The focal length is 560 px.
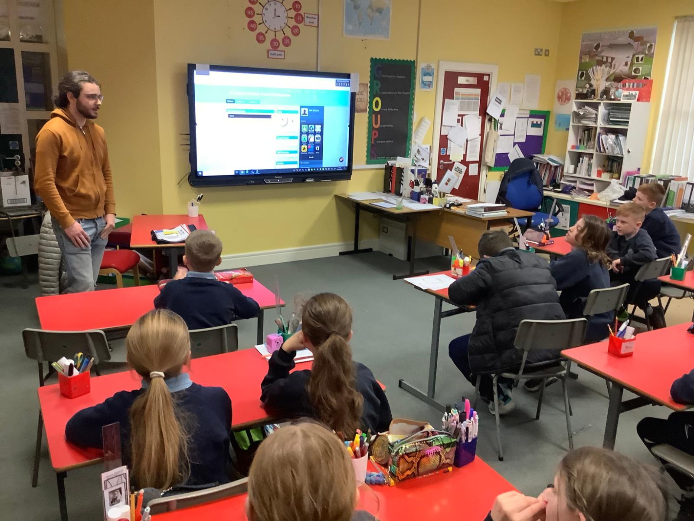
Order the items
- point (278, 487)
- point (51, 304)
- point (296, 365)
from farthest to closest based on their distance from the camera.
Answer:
point (51, 304) → point (296, 365) → point (278, 487)

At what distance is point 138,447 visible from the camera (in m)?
1.56

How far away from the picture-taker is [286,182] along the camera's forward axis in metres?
5.81

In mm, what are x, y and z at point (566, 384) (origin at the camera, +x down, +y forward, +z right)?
(731, 3318, 1296)

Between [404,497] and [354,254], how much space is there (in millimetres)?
5022

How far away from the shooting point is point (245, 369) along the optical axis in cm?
225

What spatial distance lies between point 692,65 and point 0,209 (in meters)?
7.22

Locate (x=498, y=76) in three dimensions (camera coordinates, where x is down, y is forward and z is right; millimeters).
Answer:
(-2321, 7090, 1911)

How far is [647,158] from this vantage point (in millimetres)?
6754

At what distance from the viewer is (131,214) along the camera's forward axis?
17.4 ft

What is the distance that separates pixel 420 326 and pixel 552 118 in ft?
15.2

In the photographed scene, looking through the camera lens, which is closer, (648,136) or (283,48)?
(283,48)

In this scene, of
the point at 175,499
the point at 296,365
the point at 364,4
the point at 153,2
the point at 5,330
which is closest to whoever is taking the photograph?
the point at 175,499

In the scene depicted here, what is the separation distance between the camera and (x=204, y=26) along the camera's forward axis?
512cm

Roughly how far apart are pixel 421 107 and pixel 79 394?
5405mm

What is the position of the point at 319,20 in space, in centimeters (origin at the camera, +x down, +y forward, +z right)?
(-240, 564, -27)

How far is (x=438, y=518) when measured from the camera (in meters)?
1.47

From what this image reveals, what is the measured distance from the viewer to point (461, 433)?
1.68m

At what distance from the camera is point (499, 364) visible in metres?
2.88

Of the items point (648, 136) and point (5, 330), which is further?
point (648, 136)

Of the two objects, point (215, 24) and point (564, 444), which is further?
point (215, 24)

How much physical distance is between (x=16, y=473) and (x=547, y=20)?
24.7 ft

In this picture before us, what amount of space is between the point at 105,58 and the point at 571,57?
5.71 m
